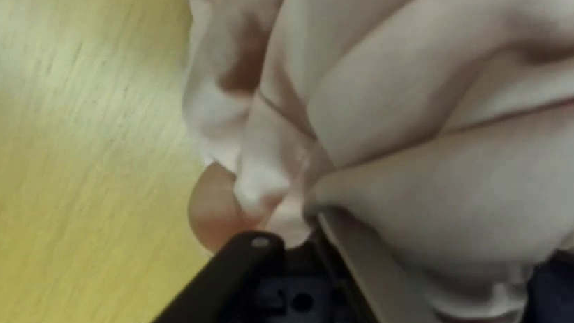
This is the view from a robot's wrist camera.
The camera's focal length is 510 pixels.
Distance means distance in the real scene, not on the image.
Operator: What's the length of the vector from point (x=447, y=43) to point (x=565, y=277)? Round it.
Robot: Best guess: 6 cm.
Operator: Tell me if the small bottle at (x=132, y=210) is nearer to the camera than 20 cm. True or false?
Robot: The camera can't see the small bottle from here.
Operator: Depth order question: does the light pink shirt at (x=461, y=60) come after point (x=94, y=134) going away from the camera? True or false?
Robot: false
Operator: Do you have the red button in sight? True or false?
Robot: false
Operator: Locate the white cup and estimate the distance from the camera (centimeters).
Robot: I can't tell, because I don't see any white cup.
